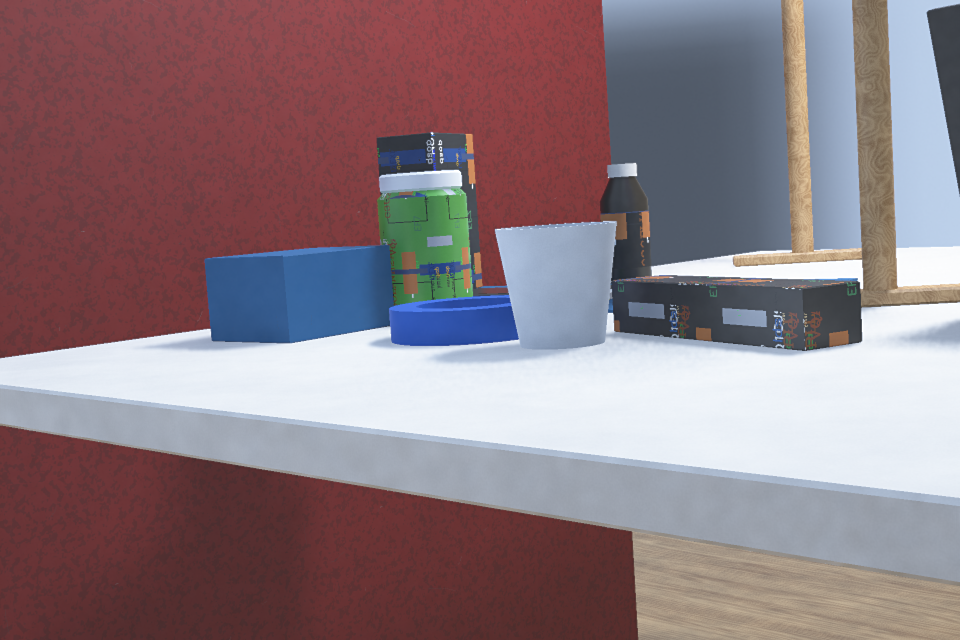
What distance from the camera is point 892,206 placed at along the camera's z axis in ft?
3.071

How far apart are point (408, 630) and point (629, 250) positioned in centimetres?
65.3

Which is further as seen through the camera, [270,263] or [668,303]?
[270,263]

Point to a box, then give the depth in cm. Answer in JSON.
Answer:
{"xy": [299, 294], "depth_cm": 96.6}

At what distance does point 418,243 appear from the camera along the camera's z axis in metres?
1.032

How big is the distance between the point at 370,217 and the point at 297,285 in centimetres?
66.0

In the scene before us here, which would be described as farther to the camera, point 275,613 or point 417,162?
point 275,613

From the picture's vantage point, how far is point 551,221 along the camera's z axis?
6.120 feet

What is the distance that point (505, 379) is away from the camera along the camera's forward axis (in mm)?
695

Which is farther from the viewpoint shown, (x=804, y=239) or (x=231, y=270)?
(x=804, y=239)

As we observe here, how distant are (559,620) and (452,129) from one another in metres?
0.742

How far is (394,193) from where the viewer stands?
1.040m

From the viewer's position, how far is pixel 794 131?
4.794ft

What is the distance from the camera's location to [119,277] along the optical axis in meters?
1.365

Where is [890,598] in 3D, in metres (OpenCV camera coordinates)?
(0.766, 0.520, 2.377)

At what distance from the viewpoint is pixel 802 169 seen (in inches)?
57.62

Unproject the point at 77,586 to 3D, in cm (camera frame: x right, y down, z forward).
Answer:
(-42.2, 28.0, 133.7)

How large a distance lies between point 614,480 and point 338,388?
0.265 metres
